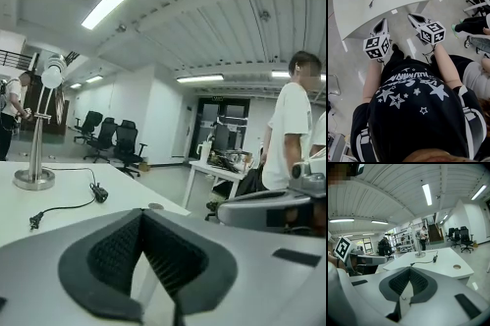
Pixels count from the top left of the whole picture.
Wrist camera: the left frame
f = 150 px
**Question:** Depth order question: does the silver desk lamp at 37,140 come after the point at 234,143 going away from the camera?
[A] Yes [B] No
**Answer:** B

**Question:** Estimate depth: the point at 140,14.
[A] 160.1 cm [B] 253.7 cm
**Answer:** A

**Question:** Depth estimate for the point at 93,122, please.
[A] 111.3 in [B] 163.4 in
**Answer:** B

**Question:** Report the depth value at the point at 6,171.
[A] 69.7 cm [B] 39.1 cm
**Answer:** B

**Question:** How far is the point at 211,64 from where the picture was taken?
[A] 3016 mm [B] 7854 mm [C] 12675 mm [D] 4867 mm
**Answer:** A

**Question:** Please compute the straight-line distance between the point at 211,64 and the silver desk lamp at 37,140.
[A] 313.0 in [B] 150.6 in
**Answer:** B

